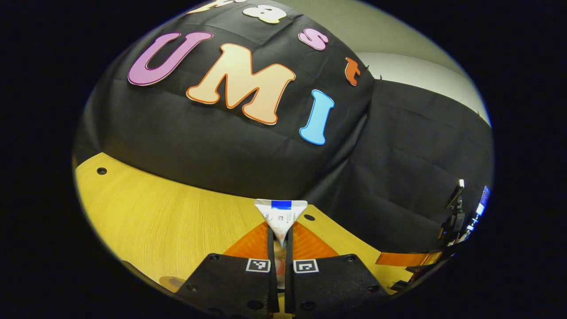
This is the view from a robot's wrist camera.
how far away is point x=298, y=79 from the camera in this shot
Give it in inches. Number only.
20.3
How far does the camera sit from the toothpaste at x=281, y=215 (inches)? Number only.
4.8
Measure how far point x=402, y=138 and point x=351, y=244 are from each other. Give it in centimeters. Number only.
70.9
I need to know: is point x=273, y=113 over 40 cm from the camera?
Yes
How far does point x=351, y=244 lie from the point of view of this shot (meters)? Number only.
0.413
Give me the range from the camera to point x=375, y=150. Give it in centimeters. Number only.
73.5
